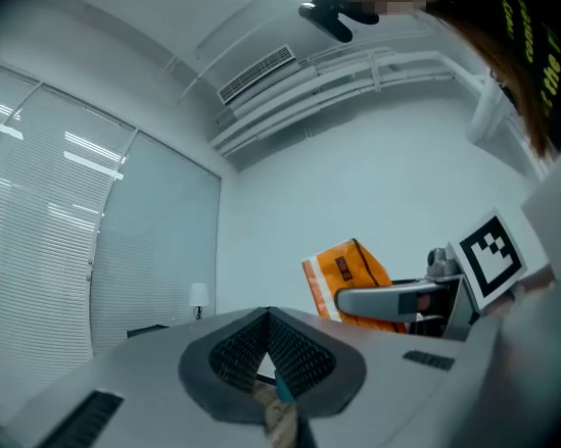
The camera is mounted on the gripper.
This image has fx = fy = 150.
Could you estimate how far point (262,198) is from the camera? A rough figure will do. 1.9 m
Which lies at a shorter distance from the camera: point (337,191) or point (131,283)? Point (131,283)
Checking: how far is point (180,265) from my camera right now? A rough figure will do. 1.2 m
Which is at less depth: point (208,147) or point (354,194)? Point (354,194)
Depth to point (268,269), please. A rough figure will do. 1.6 m
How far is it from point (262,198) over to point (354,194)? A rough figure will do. 1.1 m
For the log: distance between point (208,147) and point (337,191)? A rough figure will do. 1.7 m
